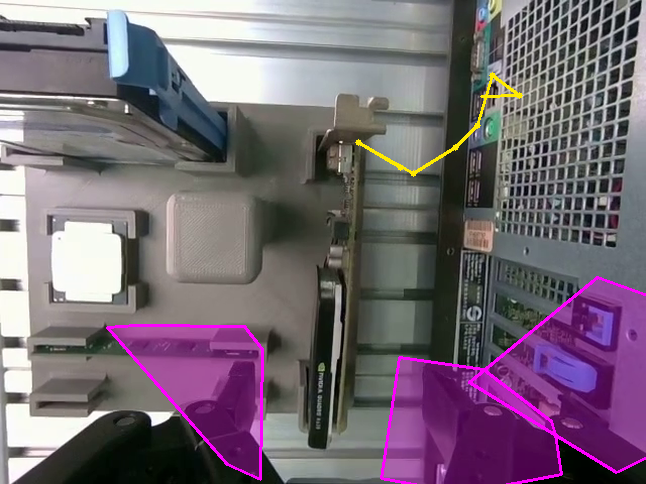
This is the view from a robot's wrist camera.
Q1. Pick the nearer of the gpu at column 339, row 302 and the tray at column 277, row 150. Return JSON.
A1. {"estimate": "gpu"}

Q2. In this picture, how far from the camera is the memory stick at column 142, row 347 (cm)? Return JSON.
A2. {"estimate_cm": 24.9}

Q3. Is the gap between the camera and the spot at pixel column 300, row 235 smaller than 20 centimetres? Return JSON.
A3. {"estimate": false}

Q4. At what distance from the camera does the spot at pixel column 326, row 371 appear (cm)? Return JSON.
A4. {"estimate_cm": 19.7}

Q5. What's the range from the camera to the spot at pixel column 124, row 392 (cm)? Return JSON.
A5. {"estimate_cm": 26.8}

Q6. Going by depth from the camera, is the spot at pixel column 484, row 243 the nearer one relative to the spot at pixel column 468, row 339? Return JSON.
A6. {"estimate": true}

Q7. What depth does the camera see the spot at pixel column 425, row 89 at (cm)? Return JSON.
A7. {"estimate_cm": 26.3}

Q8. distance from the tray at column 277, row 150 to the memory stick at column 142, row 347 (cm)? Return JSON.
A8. {"estimate_cm": 15.2}

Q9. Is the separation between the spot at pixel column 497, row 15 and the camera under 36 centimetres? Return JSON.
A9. {"estimate": true}

